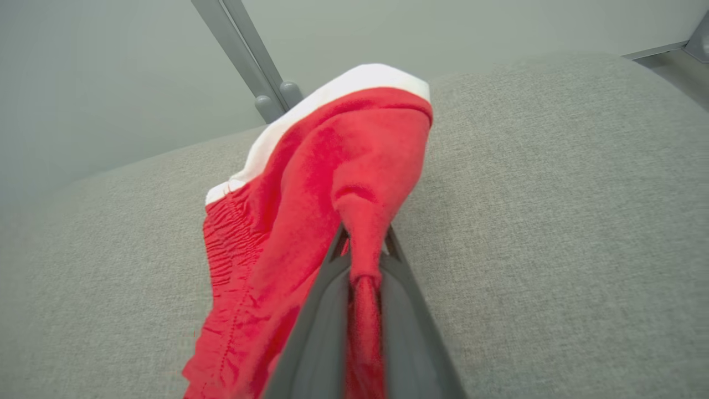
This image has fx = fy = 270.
what depth is the red shorts at (311,183) at
(Unit: metres) No need to be exact.

0.12

Find out if the spot at (426,43) is farther than 0.25 m from the camera
(yes/no)

yes

which is deeper the spot at (277,25) or the spot at (624,128)

spot at (277,25)

Quick one: depth of the spot at (513,300)? (Unit: metres) No need to be exact.

0.14

Work out how far the spot at (527,218) is from the camera's viewpoint. (Unit: metres) No need to be exact.

0.16

Estimate the camera's range to the spot at (170,225). (Unit: metres) No need to be exact.

0.23

